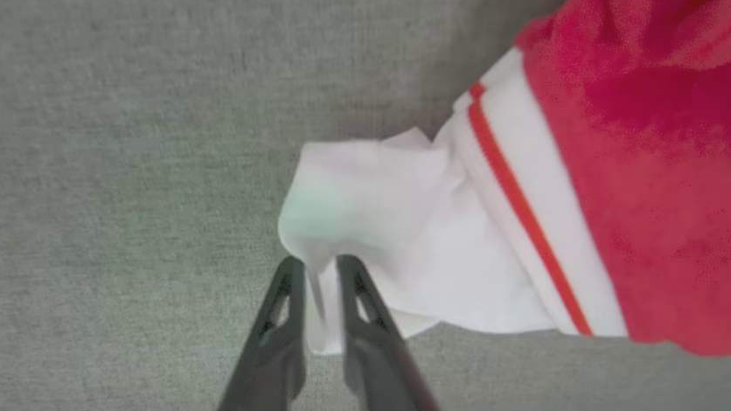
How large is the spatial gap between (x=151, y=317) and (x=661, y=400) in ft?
0.69

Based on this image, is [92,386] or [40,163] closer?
[40,163]

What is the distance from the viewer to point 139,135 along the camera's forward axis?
0.11m

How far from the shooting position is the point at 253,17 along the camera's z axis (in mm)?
102

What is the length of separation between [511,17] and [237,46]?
0.07 meters

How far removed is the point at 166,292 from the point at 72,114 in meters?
0.06

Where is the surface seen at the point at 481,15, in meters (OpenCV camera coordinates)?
(0.029, -0.048, 0.111)

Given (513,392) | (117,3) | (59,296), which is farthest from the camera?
(513,392)

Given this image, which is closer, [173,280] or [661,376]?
[173,280]

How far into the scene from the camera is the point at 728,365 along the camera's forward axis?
0.18 meters

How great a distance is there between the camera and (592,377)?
0.598 feet

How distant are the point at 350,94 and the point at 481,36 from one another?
37mm

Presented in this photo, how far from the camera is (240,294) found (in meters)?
0.14

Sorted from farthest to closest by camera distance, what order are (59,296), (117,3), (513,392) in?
(513,392) > (59,296) > (117,3)

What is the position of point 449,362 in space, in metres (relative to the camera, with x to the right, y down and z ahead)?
(0.033, 0.062, 0.173)

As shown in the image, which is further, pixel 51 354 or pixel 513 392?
pixel 513 392

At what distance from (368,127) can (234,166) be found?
40 mm

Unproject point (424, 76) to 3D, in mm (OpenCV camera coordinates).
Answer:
(15, -34, 115)

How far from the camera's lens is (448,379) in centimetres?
17.8

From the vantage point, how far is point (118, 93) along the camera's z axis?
0.10 metres

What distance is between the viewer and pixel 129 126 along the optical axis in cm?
10.9

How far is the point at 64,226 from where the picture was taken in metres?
0.12

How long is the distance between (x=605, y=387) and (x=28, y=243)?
222 millimetres
